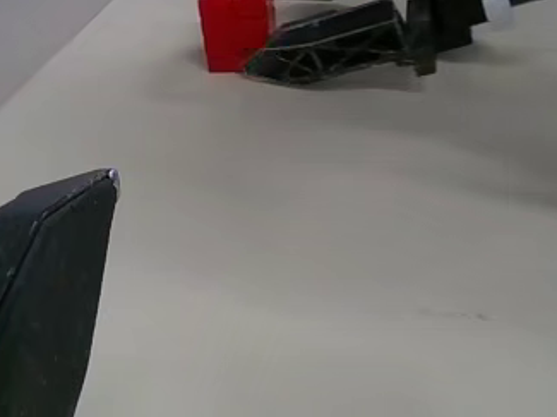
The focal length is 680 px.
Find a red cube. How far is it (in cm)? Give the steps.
Location: (233, 12)
Opposite edges: (200, 20), (275, 16)
Span in pixels = √((275 − 200)² + (20 − 16)²) = 75 px
True span ≈ 3.4 cm
Depth = focal length × true span / span in pixels = 680 × 3.4 / 75 = 30.8 cm
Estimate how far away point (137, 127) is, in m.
0.293
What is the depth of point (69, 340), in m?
0.080
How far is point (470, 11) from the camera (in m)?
0.279
